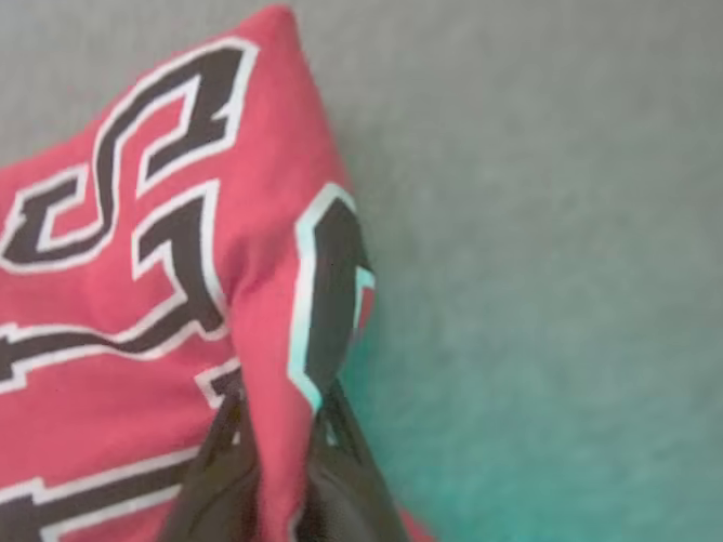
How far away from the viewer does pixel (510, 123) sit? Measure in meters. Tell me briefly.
The z-distance from the camera to pixel (510, 123) is 0.117 m.
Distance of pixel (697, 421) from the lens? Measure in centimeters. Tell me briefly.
The depth of pixel (697, 421) is 9.5 cm.
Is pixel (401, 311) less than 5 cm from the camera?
no
